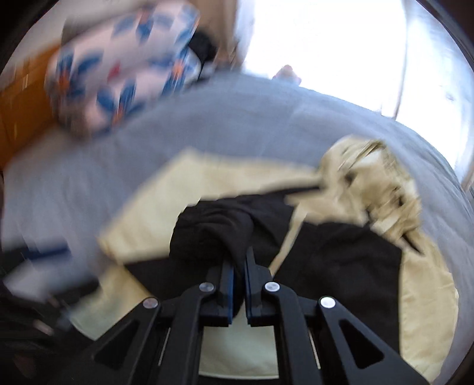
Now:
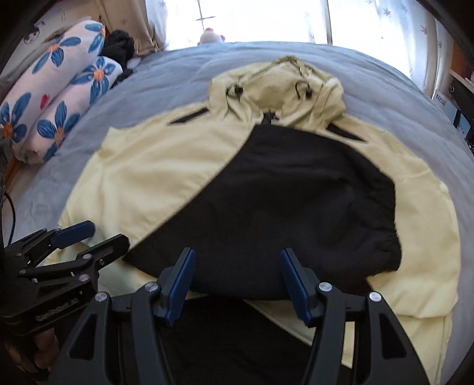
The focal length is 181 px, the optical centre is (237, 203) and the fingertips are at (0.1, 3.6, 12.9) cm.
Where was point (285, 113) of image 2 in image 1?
[381, 215]
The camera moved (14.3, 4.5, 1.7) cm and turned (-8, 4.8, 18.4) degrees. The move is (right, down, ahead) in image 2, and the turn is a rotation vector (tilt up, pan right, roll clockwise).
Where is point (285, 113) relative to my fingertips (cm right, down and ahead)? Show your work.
Same point in image 1: (381, 215)
Lens distortion: too large to triangulate
Depth by eye ≈ 23.6 cm
Right of the camera ≈ 7.0 cm
Down from the camera ≈ -13.3 cm
Offset = (right, down, depth) − fingertips = (7.0, -13.3, 23.6) − (0.1, 3.6, 12.9) = (6.9, -16.9, 10.7) cm
Between the fingers? no
